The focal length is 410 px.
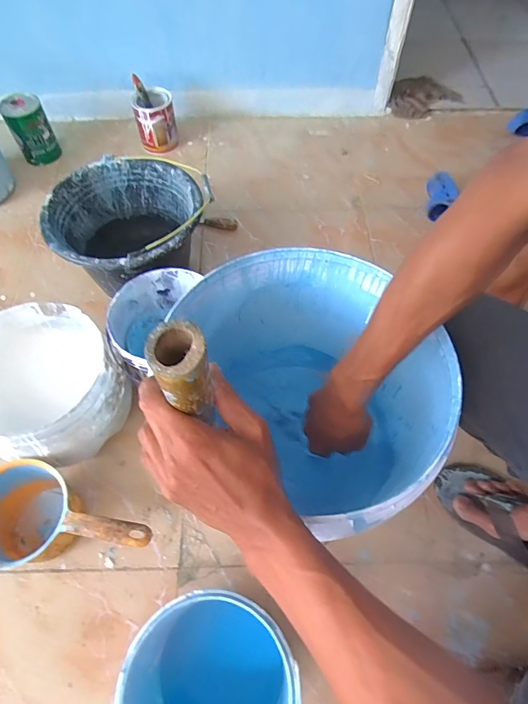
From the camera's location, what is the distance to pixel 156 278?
71.0cm

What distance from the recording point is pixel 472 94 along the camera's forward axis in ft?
4.223

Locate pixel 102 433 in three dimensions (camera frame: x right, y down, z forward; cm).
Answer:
(-25.8, 13.1, 65.5)

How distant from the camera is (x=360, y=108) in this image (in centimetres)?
126.9

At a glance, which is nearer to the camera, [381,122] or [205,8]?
[205,8]

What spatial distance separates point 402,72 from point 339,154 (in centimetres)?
41.2

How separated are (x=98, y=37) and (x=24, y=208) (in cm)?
50.1

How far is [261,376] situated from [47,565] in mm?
441

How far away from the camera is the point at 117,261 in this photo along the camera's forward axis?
0.717 metres

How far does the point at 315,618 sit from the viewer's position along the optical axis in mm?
258

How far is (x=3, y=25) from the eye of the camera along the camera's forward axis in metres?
1.019

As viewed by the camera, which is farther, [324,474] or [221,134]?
[221,134]

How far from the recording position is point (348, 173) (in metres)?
1.112

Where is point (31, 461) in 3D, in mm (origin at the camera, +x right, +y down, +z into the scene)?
(-341, 160, 599)

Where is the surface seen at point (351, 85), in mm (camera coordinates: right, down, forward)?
(251, -772, 1212)

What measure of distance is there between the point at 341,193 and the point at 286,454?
732mm

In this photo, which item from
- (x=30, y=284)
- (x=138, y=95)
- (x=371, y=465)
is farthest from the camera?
(x=138, y=95)

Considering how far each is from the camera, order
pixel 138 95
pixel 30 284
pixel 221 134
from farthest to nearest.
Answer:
pixel 221 134 → pixel 138 95 → pixel 30 284

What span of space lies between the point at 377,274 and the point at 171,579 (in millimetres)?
537

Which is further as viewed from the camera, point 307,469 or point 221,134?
point 221,134

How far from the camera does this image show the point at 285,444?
25.92 inches

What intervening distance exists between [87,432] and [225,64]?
1125 millimetres

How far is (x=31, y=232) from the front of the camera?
1004 millimetres
